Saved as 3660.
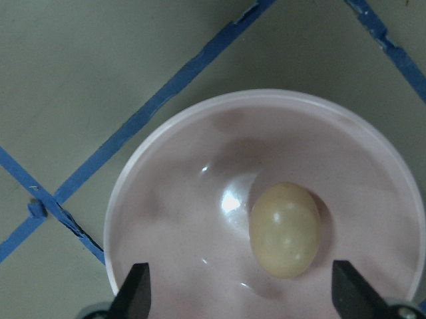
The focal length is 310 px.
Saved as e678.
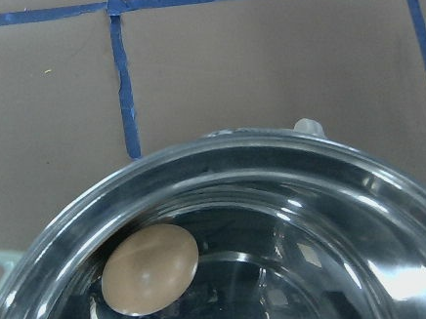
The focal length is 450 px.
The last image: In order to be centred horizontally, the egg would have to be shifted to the right.
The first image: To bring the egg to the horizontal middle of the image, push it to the left.
